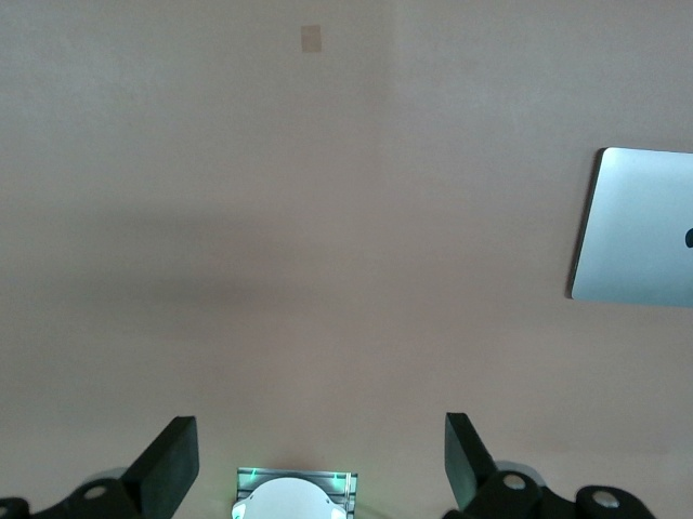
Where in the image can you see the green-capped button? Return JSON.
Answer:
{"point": null}
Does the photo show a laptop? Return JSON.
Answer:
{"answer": true}
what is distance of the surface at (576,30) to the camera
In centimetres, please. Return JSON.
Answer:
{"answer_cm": 50.1}
